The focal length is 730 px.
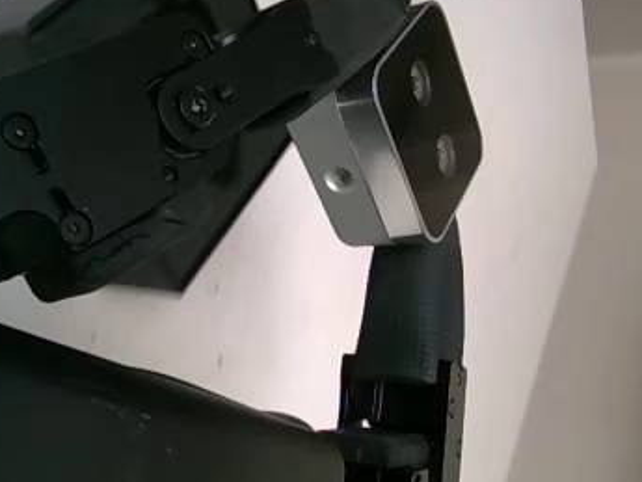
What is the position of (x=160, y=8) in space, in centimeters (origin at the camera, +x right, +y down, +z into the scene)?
(-4.4, -6.4, 20.0)

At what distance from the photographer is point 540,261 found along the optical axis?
0.76 m

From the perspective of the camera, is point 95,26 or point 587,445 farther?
point 587,445

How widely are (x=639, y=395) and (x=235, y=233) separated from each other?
2.046 feet

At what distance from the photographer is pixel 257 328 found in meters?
0.32

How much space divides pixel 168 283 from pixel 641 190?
876 mm

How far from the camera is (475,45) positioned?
539 mm

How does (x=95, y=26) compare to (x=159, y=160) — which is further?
(x=95, y=26)

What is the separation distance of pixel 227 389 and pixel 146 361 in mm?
53

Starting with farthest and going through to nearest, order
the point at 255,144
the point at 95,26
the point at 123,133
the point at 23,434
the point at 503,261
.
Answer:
1. the point at 503,261
2. the point at 255,144
3. the point at 95,26
4. the point at 123,133
5. the point at 23,434

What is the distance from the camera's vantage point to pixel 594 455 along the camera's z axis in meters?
0.74

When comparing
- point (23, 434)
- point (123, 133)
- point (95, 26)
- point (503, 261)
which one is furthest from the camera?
point (503, 261)

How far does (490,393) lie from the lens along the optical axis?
2.080 ft

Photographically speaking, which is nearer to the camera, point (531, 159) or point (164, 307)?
point (164, 307)

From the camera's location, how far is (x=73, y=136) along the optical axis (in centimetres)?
8.0

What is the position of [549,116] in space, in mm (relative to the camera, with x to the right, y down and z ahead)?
(228, -125, 746)

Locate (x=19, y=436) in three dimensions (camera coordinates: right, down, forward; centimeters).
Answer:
(-2.5, 1.6, 5.9)

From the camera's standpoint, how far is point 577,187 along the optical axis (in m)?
0.88

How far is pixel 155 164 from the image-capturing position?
0.09m

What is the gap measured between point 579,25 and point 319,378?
0.63 meters

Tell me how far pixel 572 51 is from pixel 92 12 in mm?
726

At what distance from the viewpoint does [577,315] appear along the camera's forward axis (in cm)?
86.6

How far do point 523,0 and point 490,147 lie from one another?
0.487 feet
